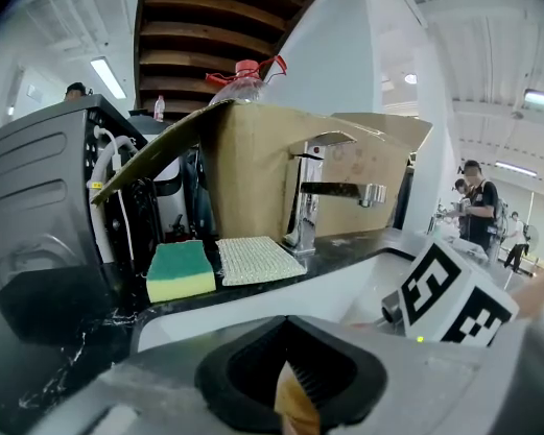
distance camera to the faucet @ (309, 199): 22.9 cm
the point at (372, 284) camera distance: 28.1 cm
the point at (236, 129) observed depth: 22.6 cm
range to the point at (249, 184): 25.2 cm
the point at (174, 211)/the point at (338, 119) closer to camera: the point at (338, 119)
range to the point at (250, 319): 16.5 cm
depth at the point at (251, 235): 28.3 cm
